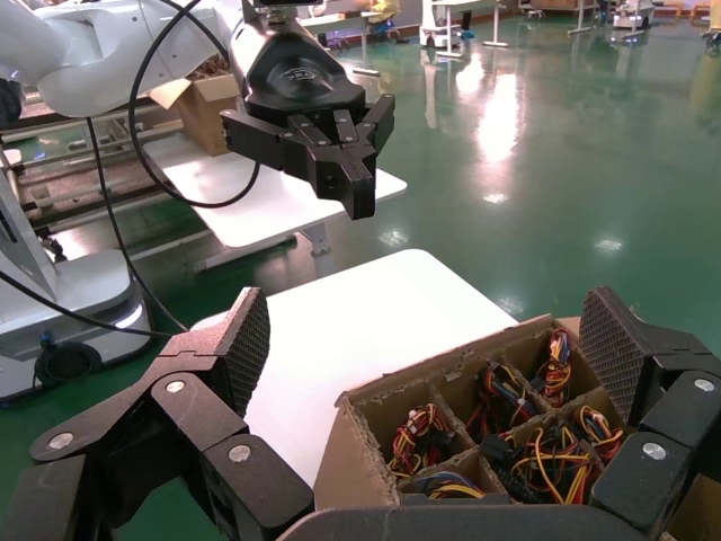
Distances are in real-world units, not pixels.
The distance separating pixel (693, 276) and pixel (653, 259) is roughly 0.18 meters.
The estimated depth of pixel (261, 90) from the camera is 0.35 meters.
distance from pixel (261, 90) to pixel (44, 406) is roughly 1.98 meters
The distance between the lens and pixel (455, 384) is 0.51 meters.
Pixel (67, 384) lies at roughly 1.96 meters from the camera.
